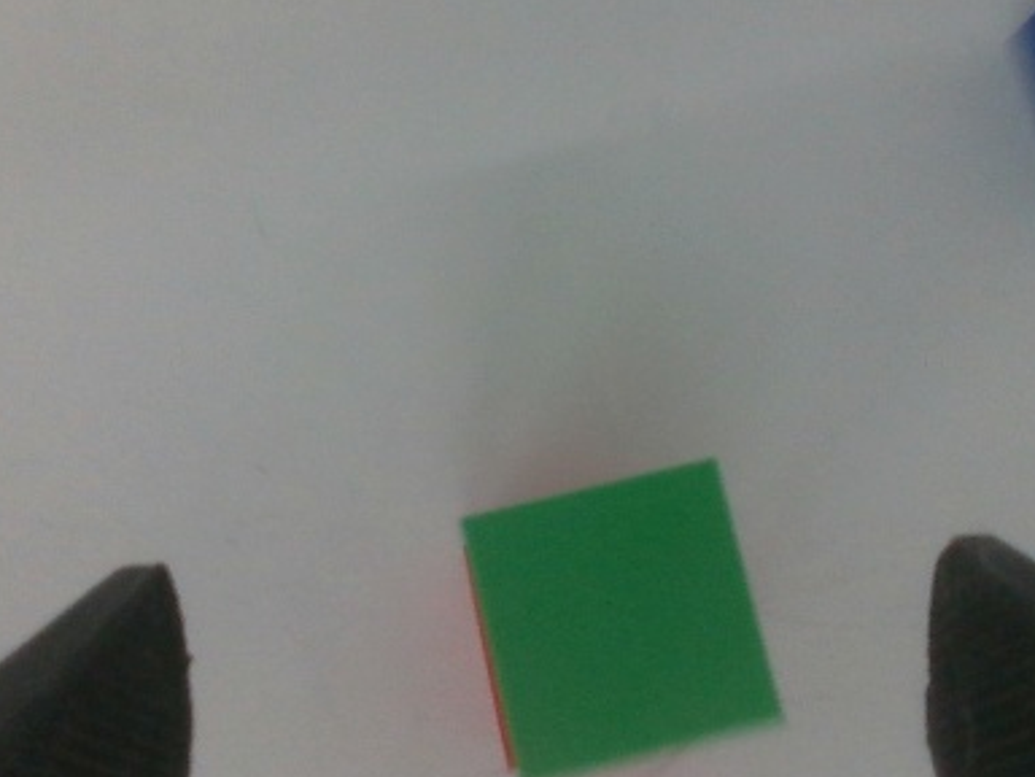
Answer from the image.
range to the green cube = 0.206 metres
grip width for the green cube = 0.046 metres
